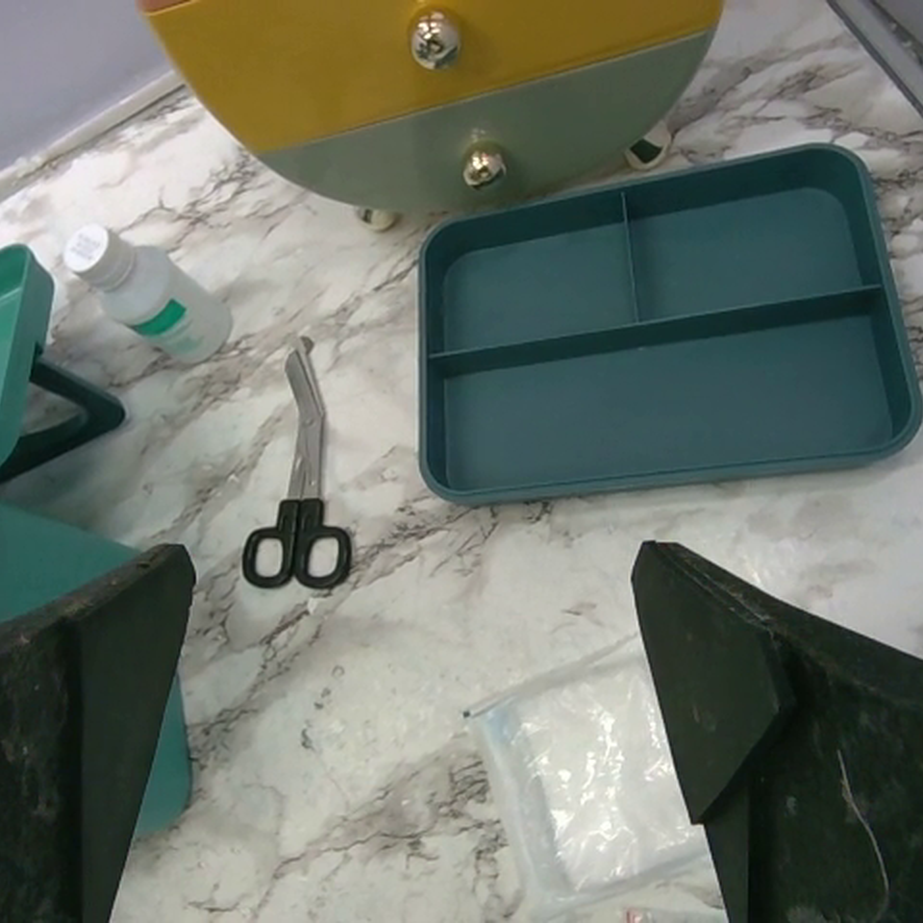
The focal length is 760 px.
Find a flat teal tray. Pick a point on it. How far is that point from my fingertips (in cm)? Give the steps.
Where the fingertips would meet: at (411, 558), depth: about 14.9 cm
Flat teal tray: at (654, 395), depth: about 36.6 cm
Ahead = object depth - fingertip depth = 36.6 - 14.9 = 21.7 cm
Right of the fingertips: about 10.8 cm
Down from the fingertips: about -5.2 cm
Total distance = sqrt(ahead^2 + right^2 + down^2) = sqrt(21.7^2 + 10.8^2 + (-5.2)^2) = 24.8 cm
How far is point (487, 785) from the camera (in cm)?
33.7
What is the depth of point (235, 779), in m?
0.375
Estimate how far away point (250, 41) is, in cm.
30.4
